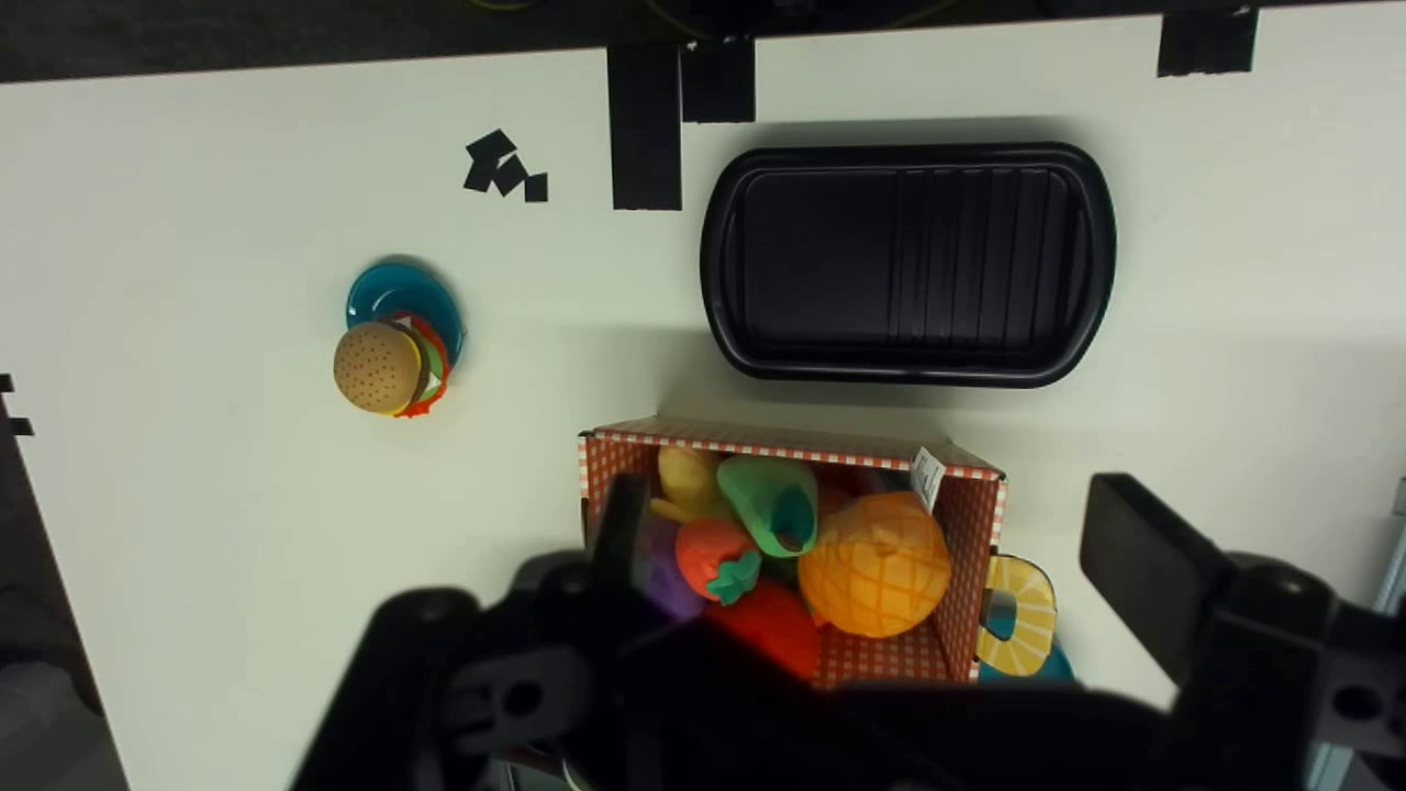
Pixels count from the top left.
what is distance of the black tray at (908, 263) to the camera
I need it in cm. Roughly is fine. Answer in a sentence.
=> Seen from the camera, the black tray at (908, 263) lies at a depth of 53 cm.
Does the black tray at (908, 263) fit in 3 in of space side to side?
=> no
